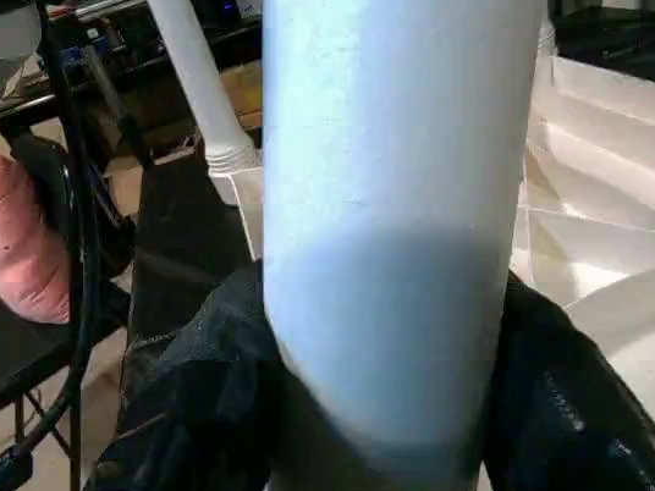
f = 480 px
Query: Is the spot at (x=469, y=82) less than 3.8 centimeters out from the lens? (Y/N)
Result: N
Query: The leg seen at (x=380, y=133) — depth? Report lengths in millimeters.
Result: approx. 62 millimeters
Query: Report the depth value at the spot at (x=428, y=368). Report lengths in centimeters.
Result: approx. 7.0 centimeters
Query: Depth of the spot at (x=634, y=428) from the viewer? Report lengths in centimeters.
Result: approx. 6.0 centimeters
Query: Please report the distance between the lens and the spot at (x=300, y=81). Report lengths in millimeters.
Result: approx. 65 millimeters
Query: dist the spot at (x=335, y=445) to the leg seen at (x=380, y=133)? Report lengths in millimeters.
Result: approx. 48 millimeters
